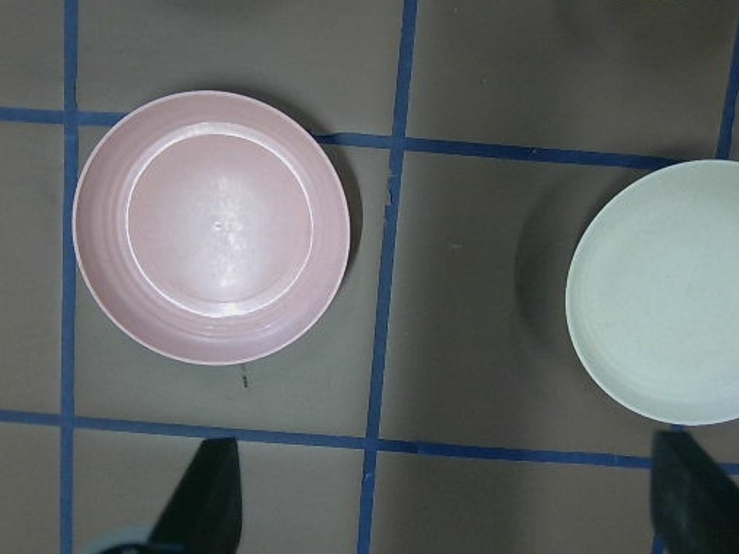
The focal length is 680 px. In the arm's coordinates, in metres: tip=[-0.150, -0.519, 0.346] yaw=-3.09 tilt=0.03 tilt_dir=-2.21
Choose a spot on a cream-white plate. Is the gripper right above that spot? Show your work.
Cream-white plate: at (703, 290)
Where the gripper would land: (401, 238)
Gap right in the picture ≈ 0.228 m
Gap up in the picture ≈ -0.043 m
Picture right, in the arm's axes = (cos(yaw), sin(yaw)) = (cos(-3.09), sin(-3.09)) = (-0.999, -0.052)
Picture up, in the arm's axes = (-sin(yaw), cos(yaw)) = (0.052, -0.999)
Move = gap right × picture right + gap up × picture up = 0.228 × (-0.999, -0.052) + (-0.043) × (0.052, -0.999) = (-0.230, 0.031) m
New position = tip + move = (-0.150, -0.519) + (-0.230, 0.031) = (-0.380, -0.488) m
Distance to move = √((-0.230)² + 0.031²) = 0.232 m
Lined up (within 0.02 m)? 0.232 ≥ 0.02, so no
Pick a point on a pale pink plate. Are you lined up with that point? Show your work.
Pale pink plate: at (212, 226)
Where the gripper would land: (401, 238)
Gap right in the picture ≈ -0.143 m
Gap up in the picture ≈ 0.012 m
Picture right, in the arm's axes = (cos(yaw), sin(yaw)) = (cos(-3.09), sin(-3.09)) = (-0.999, -0.052)
Picture up, in the arm's axes = (-sin(yaw), cos(yaw)) = (0.052, -0.999)
Move = gap right × picture right + gap up × picture up = -0.143 × (-0.999, -0.052) + 0.012 × (0.052, -0.999) = (0.143, -0.005) m
New position = tip + move = (-0.150, -0.519) + (0.143, -0.005) = (-0.007, -0.524) m
Distance to move = √(0.143² + (-0.005)²) = 0.143 m
Lined up (within 0.02 m)? 0.143 ≥ 0.02, so no
